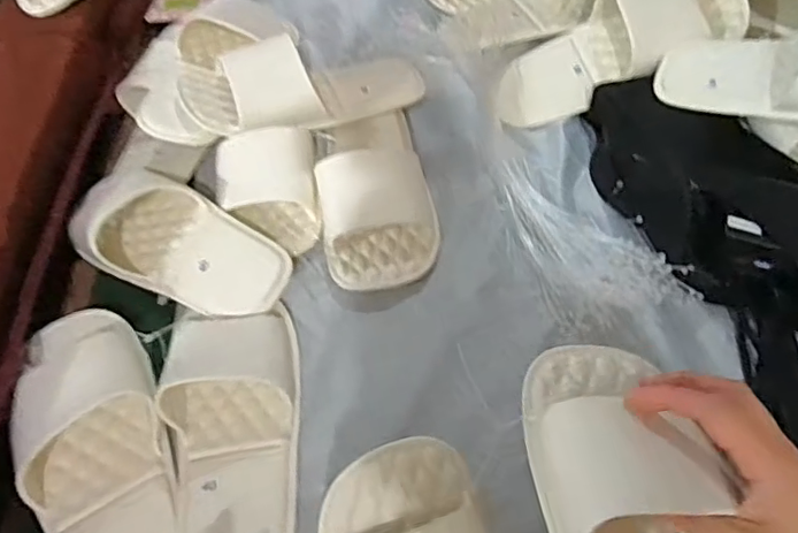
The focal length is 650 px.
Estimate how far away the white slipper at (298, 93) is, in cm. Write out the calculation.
Opposite edges: (178, 90), (422, 77)
Real size across the view ~ 25.2 cm
Apparent size = sqrt((422 - 178)**2 + (90 - 77)**2) = 244 px
Depth = focal length * real size / apparent size = 650 * 25.2 / 244 = 67.1 cm
